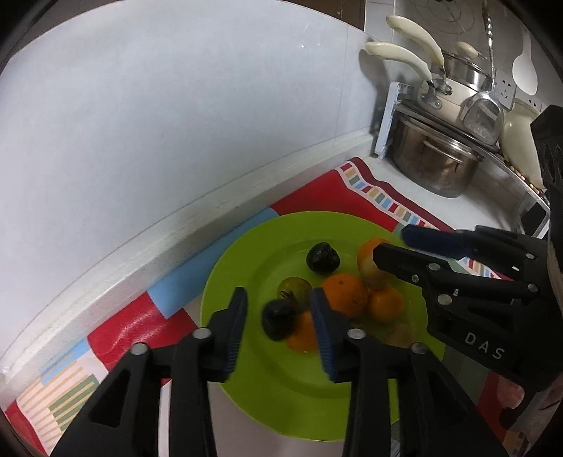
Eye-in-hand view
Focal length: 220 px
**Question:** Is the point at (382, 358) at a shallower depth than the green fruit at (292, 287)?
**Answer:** yes

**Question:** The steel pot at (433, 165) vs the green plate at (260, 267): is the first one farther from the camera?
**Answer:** yes

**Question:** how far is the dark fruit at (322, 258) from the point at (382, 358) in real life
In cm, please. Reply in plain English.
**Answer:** My estimate is 12.6cm.

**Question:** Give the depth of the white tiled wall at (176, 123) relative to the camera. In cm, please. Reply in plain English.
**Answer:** Roughly 13.0cm.

